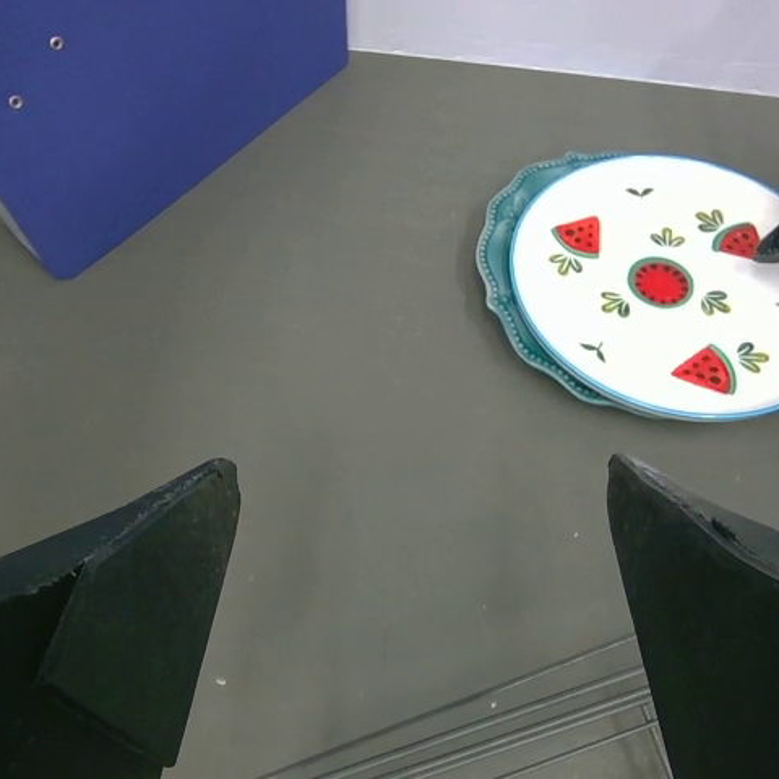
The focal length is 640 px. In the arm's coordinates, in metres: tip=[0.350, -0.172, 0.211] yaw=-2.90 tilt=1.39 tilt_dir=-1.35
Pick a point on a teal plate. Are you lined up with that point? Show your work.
Teal plate: pixel (531, 179)
Where the gripper would land if lowered vertically: (383, 620)
Error right in the picture ~ 0.091 m
Error up in the picture ~ 0.282 m
Picture right, in the arm's axes = (cos(yaw), sin(yaw)) = (cos(-2.90), sin(-2.90)) = (-0.971, -0.239)
Picture up, in the arm's axes = (-sin(yaw), cos(yaw)) = (0.239, -0.971)
Move = error right * picture right + error up * picture up = 0.091 * (-0.971, -0.239) + 0.282 * (0.239, -0.971) = (-0.021, -0.296) m
Target = tip + move = (0.350, -0.172) + (-0.021, -0.296) = (0.329, -0.468) m
Distance to move = sqrt((-0.021)**2 + (-0.296)**2) = 0.297 m
Lined up (within 0.02 m)? 0.297 >= 0.02, so no
